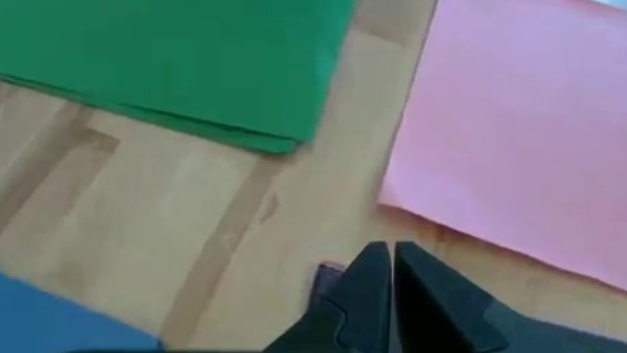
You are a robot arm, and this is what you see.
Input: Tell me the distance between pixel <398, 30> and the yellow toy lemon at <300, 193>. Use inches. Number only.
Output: Not in frame
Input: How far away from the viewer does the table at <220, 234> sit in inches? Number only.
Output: 9.4
